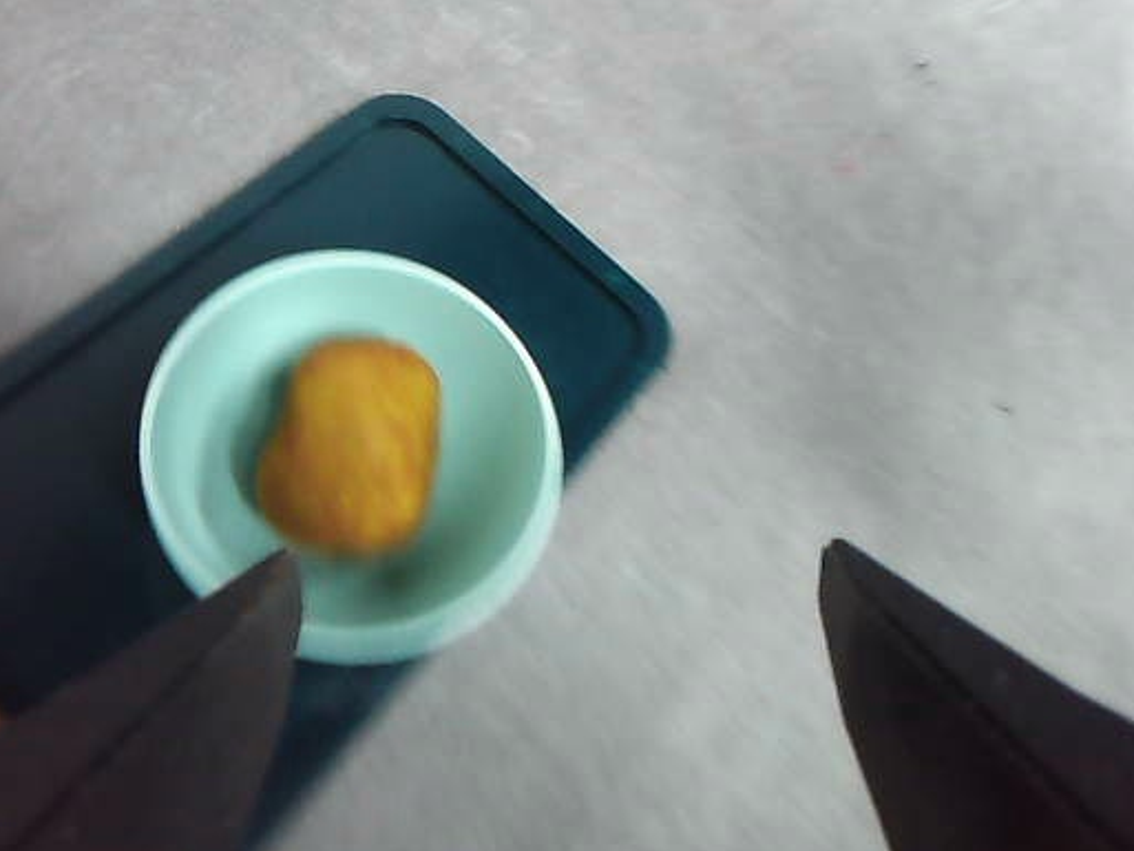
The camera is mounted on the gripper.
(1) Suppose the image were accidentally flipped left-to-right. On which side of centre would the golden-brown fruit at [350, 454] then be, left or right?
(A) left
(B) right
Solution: B
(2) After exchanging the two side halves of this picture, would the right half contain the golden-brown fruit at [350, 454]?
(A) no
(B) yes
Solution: B
